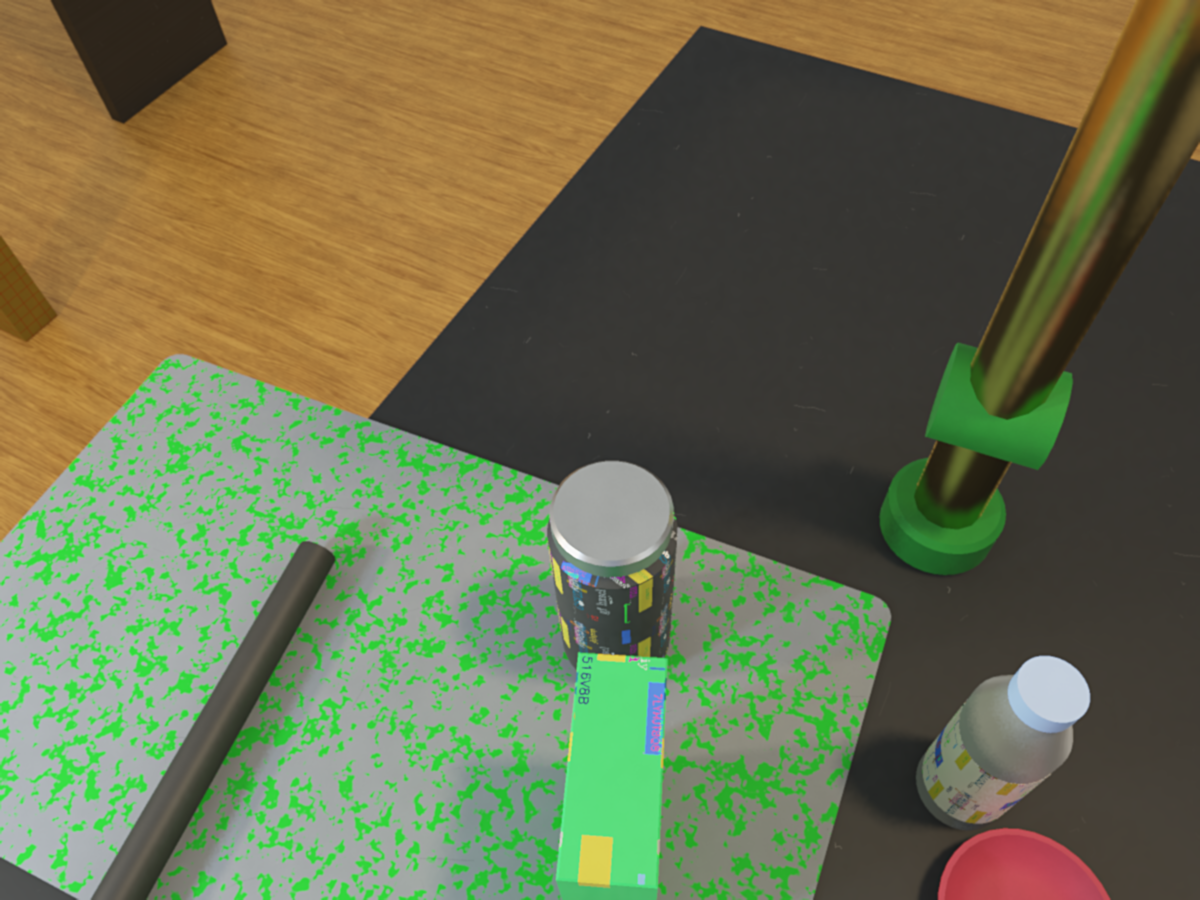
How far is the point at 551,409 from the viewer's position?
69.6cm

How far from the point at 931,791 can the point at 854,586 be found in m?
0.14

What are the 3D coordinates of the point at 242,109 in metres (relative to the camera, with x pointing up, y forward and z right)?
(0.802, 2.254, -0.842)

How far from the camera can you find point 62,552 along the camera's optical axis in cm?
63.6

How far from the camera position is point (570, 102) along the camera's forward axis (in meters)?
2.23

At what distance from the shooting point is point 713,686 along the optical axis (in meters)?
0.57

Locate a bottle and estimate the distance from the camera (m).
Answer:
(1002, 743), 0.436 m

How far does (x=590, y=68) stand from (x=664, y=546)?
208.5 centimetres

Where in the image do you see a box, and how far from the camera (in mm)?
[614,780], 378 mm

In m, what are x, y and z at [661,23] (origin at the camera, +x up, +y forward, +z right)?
(1.074, 2.410, 0.155)

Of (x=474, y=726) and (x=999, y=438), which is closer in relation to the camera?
(x=999, y=438)

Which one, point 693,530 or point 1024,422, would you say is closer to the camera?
point 1024,422

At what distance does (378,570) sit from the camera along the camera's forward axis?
0.62 meters

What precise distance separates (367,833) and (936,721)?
12.96 inches

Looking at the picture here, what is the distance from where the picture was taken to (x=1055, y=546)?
620mm

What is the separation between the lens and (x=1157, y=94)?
332 millimetres

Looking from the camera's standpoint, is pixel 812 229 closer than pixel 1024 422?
No

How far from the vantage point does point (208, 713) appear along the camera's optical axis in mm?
543

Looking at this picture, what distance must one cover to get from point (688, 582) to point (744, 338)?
21.5 centimetres
